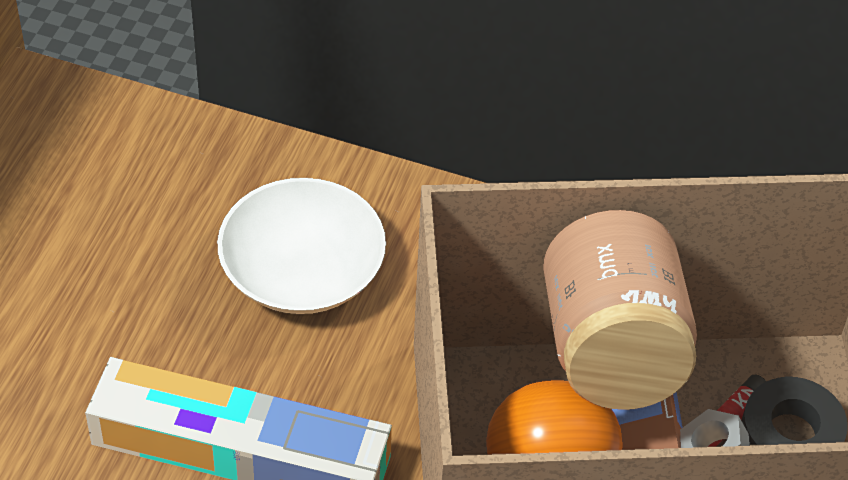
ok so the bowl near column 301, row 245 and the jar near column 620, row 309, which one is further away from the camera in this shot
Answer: the bowl
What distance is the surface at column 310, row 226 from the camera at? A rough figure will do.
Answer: 138 cm
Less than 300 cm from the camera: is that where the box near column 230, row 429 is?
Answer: yep
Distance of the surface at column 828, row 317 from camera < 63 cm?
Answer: nope
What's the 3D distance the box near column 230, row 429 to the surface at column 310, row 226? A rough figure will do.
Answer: 20 cm
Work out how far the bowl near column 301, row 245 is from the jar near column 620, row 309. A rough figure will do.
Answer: 31 cm
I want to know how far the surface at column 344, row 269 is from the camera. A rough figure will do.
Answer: 137 cm
